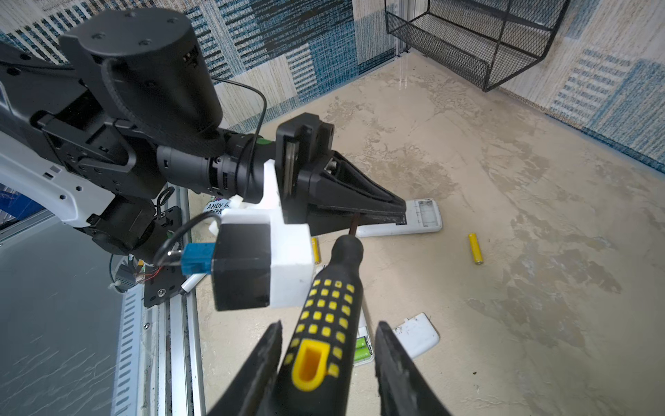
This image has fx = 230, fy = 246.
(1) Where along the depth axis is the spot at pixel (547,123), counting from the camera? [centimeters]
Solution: The spot at pixel (547,123) sits about 43.6 cm away.
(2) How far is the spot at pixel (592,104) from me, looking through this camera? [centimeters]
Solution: The spot at pixel (592,104) sits about 40.5 cm away.
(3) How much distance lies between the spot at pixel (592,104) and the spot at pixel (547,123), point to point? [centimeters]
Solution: They're about 6.1 cm apart.
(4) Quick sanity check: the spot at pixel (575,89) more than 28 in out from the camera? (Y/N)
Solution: N.
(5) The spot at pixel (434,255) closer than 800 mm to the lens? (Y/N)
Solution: Y.
